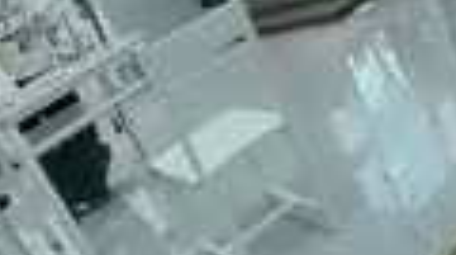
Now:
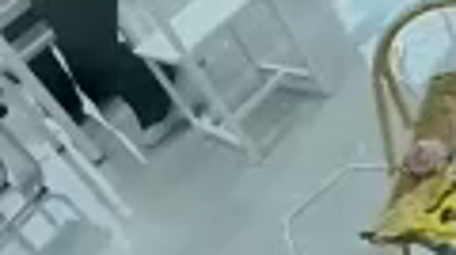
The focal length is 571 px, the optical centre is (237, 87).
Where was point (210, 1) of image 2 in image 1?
[231, 124]
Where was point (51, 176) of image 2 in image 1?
out of view
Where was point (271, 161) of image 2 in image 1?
out of view
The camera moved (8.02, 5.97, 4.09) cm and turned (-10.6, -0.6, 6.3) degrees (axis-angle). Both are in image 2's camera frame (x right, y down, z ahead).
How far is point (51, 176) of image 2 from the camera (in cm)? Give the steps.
In image 1: out of view, so can't triangulate
Depth ≈ 264.8 cm
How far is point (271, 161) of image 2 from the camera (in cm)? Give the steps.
In image 1: out of view, so can't triangulate
Depth ≈ 177.0 cm
